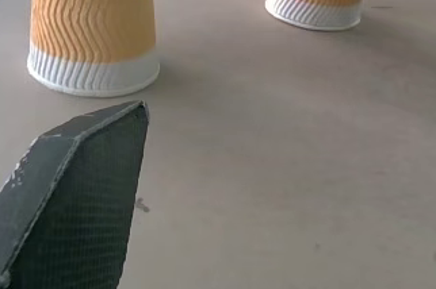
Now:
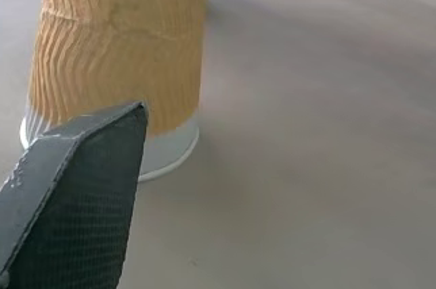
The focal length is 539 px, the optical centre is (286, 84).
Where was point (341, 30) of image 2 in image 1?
[289, 57]
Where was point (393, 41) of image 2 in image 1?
[344, 58]
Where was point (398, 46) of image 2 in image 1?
[352, 64]
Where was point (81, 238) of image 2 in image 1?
on the gripper
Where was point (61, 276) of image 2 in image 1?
on the gripper
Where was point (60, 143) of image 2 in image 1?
on the gripper
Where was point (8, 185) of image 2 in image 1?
on the gripper
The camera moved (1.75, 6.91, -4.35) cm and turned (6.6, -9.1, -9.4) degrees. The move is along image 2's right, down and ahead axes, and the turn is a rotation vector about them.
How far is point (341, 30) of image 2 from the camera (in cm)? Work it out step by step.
Match in image 1: (289, 57)
Lens distortion: small
Without the rotation = (289, 57) rotated by (-6.6, 9.1, 9.4) degrees = (374, 127)
Shift in y = 127 - 30 = 97 px
Pixels from centre = 127 - 84 = 43 px
Depth = (focal length * move down - pixels from centre * move ahead) / shift = (539 * 6.91 - 43 * (-4.35)) / 97 = (3724.49 - (-187.05)) / 97 = 3911.54 / 97 = 40.3 cm
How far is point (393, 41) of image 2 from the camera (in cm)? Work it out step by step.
Match in image 1: (344, 58)
Lens distortion: small
Without the rotation = (344, 58) rotated by (-6.6, 9.1, 9.4) degrees = (431, 138)
Shift in y = 138 - 41 = 97 px
Pixels from centre = 138 - 84 = 54 px
Depth = (focal length * move down - pixels from centre * move ahead) / shift = (539 * 6.91 - 54 * (-4.35)) / 97 = (3724.49 - (-234.9)) / 97 = 3959.39 / 97 = 40.8 cm
